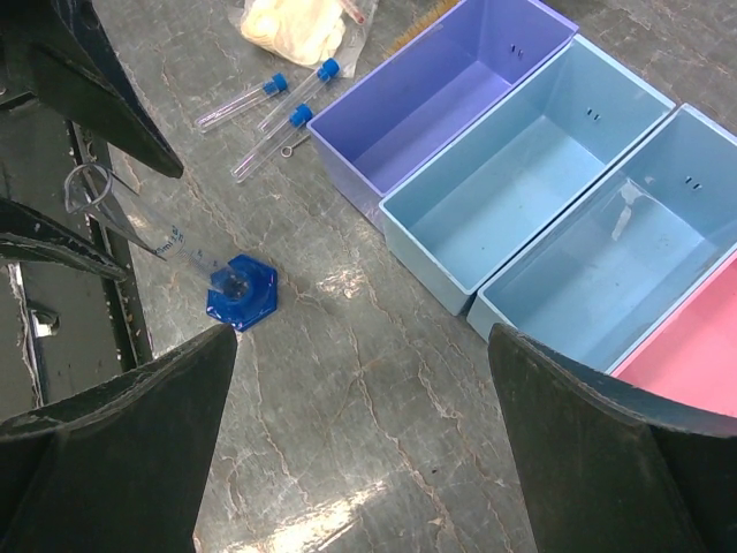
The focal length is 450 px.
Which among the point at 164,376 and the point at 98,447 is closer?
the point at 98,447

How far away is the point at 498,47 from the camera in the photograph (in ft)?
1.108

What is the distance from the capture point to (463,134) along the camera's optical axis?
0.268 m

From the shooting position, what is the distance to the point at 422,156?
0.345 meters

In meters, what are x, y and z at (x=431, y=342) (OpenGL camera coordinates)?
(0.044, -0.044, -0.307)

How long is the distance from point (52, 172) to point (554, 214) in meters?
0.400

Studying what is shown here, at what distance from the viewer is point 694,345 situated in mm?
285

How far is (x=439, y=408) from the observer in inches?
11.57

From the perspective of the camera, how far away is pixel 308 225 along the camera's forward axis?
1.123ft

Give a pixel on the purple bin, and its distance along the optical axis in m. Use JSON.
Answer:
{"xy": [443, 86], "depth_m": 0.360}

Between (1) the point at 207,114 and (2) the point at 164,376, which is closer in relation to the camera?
(2) the point at 164,376

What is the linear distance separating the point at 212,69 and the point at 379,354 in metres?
0.292

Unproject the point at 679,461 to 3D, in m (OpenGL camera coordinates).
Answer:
(0.043, -0.025, -0.060)

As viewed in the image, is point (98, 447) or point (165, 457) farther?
point (165, 457)

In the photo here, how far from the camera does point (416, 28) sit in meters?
0.379

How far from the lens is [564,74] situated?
0.298m

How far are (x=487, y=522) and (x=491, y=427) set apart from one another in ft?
0.181

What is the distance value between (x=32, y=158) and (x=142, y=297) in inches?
6.91
